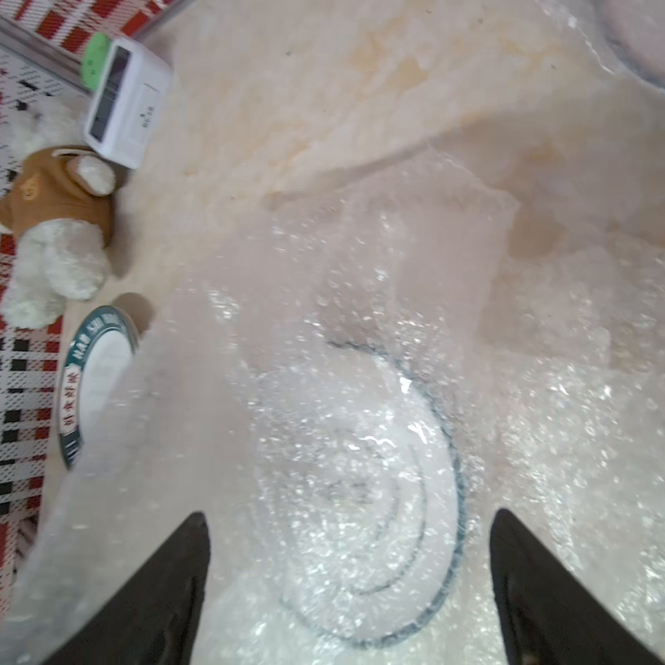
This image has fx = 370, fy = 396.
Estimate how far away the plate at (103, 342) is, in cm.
47.1
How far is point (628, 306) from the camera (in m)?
0.190
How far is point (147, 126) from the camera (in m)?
0.495
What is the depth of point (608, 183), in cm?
20.1
